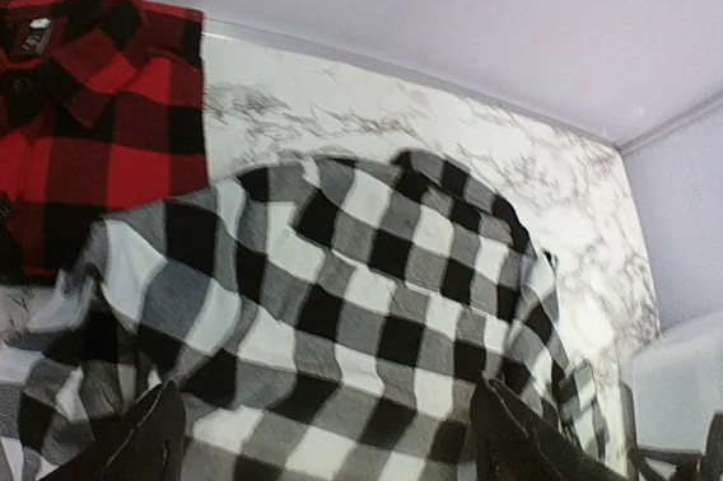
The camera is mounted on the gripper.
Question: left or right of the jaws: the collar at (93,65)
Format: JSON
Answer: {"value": "left"}

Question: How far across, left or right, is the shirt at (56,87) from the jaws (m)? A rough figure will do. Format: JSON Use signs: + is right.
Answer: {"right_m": -0.16}

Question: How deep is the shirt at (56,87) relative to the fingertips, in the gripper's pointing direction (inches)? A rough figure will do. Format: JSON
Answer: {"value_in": 6}

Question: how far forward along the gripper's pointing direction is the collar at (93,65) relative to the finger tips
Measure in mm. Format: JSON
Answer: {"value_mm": 184}

